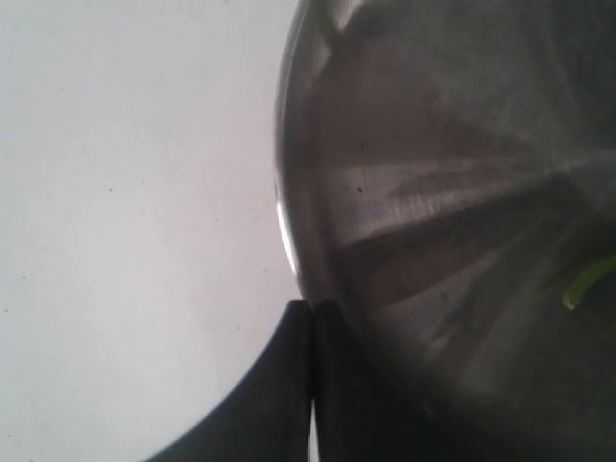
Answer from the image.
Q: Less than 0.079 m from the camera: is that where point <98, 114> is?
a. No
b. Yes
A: a
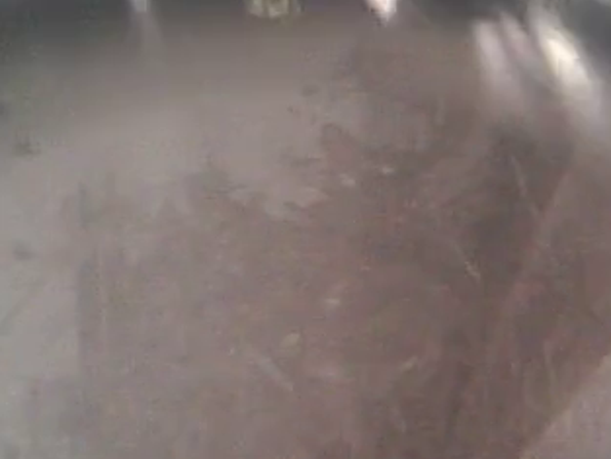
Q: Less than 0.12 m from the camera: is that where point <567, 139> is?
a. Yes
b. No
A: b
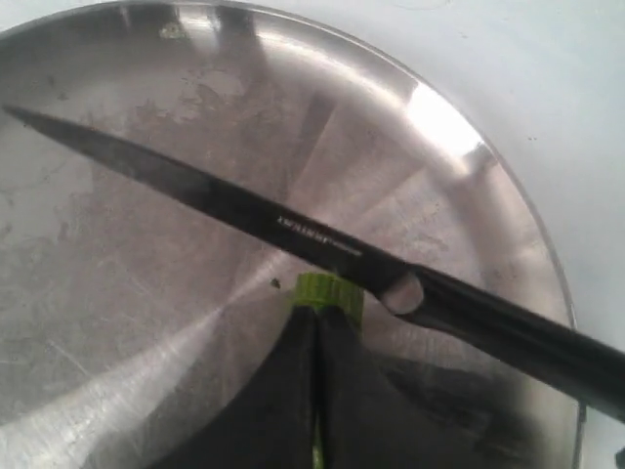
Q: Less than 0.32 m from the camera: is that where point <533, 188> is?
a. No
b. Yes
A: b
